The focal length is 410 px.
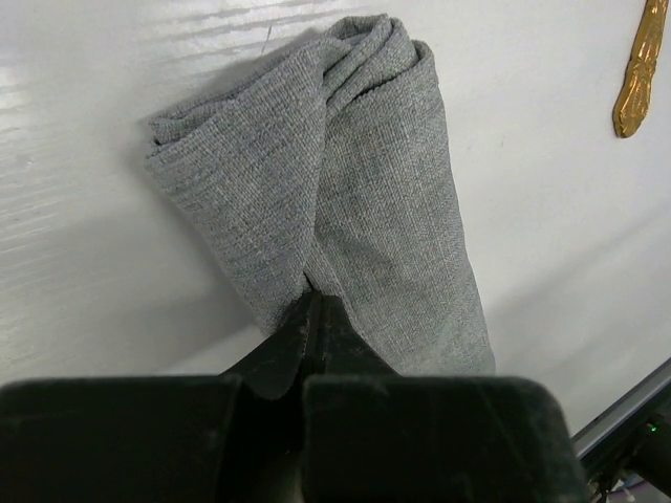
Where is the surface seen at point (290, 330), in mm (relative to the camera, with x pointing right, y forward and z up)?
(-12, 106, -19)

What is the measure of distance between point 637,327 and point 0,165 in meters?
0.427

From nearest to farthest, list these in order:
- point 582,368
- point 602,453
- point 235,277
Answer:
point 235,277 < point 582,368 < point 602,453

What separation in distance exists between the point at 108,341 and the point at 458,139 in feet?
0.497

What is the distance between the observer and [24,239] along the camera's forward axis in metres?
0.109

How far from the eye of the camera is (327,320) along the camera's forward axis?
113 mm

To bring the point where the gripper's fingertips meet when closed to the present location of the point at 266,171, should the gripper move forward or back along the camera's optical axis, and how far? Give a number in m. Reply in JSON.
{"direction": "back", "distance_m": 0.034}

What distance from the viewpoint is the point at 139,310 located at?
13.1 cm

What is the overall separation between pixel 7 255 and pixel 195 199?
0.051 metres

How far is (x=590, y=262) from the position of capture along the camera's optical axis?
0.870ft

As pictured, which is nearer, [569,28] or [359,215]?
[359,215]

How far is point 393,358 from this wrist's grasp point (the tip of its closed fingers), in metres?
0.052

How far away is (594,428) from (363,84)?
15.77 inches

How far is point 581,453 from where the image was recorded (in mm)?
369

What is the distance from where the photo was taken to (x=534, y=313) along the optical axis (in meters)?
0.253

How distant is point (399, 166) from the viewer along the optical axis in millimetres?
135

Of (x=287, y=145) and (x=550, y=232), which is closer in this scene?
(x=287, y=145)

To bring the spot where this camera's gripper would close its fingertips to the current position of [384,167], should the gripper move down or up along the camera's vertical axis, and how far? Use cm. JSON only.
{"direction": "up", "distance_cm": 4.5}

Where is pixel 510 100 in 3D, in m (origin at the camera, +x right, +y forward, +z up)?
(0.075, 0.179, 0.069)

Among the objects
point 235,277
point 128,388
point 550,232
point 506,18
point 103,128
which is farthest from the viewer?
point 550,232

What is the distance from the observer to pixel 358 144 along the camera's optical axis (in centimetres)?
12.9

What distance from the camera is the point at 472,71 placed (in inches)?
6.41

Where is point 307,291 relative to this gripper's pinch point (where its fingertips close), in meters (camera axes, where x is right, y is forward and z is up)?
(-0.005, -0.008, 0.004)

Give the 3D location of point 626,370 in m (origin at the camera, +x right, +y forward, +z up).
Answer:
(0.261, 0.368, -0.103)

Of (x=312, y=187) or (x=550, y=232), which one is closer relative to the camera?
(x=312, y=187)

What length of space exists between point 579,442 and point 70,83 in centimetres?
44.1

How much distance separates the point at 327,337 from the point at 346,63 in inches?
3.01
